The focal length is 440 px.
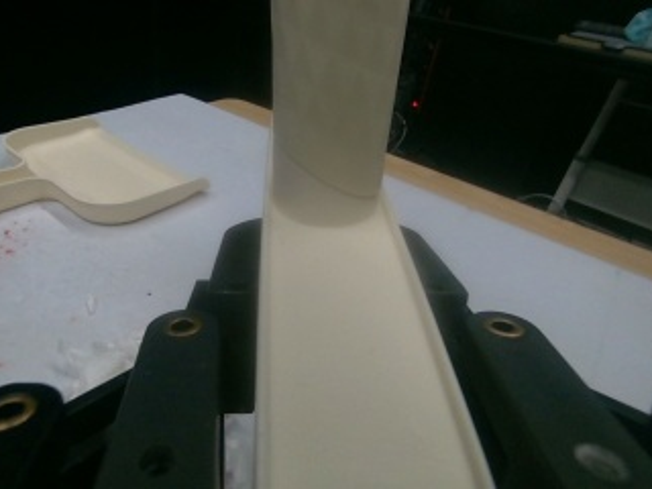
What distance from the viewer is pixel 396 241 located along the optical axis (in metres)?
0.092

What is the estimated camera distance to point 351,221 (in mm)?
95

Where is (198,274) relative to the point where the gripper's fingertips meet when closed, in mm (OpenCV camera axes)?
(-80, 13, 168)

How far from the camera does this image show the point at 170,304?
0.830 feet

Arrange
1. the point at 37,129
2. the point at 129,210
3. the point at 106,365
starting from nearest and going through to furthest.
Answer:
the point at 106,365
the point at 129,210
the point at 37,129

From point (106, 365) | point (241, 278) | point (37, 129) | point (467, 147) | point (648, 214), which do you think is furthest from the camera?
point (467, 147)

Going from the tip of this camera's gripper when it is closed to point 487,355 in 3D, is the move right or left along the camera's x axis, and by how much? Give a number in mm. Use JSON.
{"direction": "right", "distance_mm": 26}

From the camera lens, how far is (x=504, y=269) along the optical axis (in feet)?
1.121

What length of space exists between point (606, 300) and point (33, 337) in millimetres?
366

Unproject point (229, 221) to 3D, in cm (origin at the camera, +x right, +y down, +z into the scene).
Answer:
(-7.5, -1.8, 33.7)

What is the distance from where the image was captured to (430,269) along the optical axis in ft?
0.300

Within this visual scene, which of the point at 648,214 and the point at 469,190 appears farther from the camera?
the point at 648,214

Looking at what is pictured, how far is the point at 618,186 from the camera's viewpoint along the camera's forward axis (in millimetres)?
1484

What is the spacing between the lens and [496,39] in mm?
1034

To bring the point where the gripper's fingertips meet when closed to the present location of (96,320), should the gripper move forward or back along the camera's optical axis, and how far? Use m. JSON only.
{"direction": "forward", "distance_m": 0.121}

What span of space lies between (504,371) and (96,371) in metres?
0.199

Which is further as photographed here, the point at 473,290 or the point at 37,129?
the point at 37,129

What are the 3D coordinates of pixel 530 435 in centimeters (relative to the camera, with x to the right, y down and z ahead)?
(2.4, 2.3, 5.5)

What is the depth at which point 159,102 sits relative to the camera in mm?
531

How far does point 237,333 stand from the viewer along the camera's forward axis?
0.078 meters

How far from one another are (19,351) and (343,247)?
20.5 cm

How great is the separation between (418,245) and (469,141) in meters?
1.831

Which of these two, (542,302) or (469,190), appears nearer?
(542,302)

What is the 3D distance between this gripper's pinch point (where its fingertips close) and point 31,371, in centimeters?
17.5

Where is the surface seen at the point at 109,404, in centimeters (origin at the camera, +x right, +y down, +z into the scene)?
(-3.4, 2.5, 6.6)

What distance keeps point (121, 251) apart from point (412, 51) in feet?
5.828

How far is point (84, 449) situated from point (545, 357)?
6.8 centimetres
